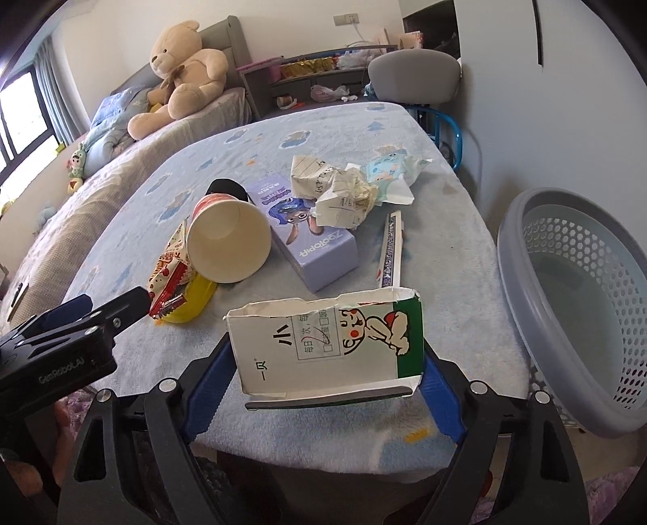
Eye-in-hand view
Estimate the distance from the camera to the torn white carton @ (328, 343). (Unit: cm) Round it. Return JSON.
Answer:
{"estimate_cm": 9}
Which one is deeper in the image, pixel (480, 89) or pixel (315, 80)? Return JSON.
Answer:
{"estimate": "pixel (315, 80)"}
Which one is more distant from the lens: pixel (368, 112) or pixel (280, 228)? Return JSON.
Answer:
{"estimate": "pixel (368, 112)"}
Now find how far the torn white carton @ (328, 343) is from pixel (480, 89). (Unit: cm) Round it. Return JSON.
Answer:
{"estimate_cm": 92}
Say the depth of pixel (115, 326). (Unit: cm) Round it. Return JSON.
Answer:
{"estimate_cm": 9}
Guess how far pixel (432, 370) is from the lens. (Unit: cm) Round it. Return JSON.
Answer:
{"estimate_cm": 9}
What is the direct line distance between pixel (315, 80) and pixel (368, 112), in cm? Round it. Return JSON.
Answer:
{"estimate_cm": 113}
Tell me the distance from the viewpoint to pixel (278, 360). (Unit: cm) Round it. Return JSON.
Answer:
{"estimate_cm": 9}
